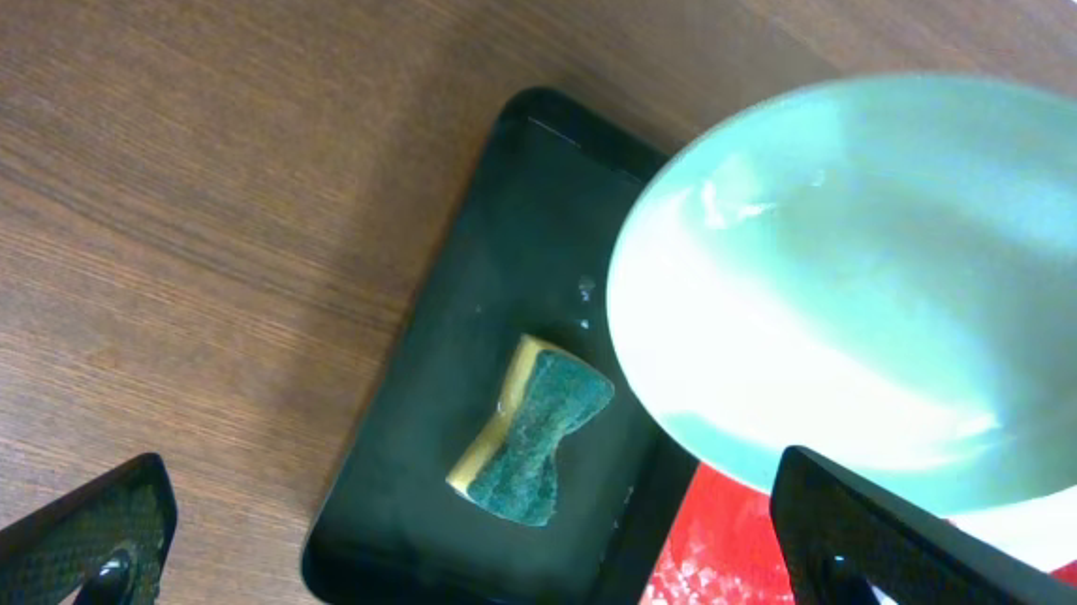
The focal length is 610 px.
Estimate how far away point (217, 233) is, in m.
0.297
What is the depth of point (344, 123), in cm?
31.1
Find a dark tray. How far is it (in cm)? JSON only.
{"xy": [440, 361], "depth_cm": 33.0}
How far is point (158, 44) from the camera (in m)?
0.285
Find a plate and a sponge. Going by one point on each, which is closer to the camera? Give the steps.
Plate: pixel (852, 286), depth ~ 23.2 cm
Sponge: pixel (532, 434), depth ~ 32.2 cm
Comparison: 23.2 < 32.2
Closer: plate
